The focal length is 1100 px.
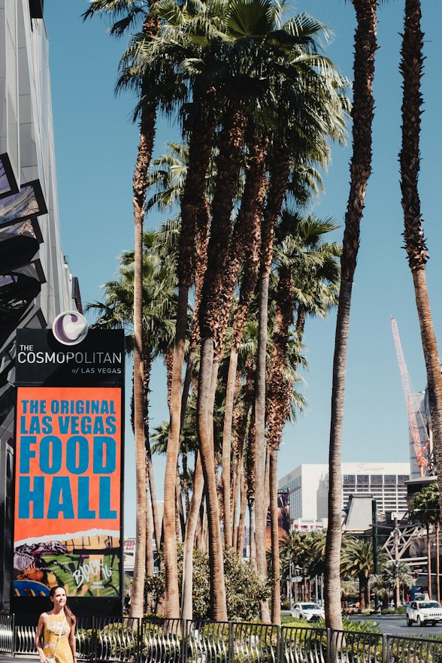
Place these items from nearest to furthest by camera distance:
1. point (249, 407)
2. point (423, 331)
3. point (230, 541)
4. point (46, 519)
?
point (423, 331)
point (46, 519)
point (230, 541)
point (249, 407)

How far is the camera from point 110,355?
27.1 metres

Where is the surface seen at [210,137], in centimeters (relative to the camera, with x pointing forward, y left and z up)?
(2715, 27, 470)

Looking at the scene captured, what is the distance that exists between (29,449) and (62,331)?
298 centimetres

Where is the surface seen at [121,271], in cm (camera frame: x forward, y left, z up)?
(4437, 400, 239)

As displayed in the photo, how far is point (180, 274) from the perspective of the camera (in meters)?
28.2

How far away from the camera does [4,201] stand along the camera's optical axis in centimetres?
2466

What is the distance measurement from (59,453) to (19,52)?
9.73m

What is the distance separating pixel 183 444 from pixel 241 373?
14104 millimetres

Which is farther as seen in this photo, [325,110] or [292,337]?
[292,337]

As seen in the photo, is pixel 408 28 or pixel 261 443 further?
pixel 261 443

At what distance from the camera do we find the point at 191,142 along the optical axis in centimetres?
2753

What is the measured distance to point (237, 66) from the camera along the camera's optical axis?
83.2 feet

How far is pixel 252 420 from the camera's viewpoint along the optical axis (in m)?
50.1

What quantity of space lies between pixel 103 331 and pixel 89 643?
25.5 feet

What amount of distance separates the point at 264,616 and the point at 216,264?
40.9 ft

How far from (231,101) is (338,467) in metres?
10.1

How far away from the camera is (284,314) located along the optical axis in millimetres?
36298

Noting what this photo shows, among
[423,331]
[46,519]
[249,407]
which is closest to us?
[423,331]

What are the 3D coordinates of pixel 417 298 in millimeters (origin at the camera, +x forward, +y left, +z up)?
(18804, -3332, 548)

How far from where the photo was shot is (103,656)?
26.7 metres

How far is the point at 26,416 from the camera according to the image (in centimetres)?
2648

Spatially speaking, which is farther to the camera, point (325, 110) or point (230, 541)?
point (230, 541)
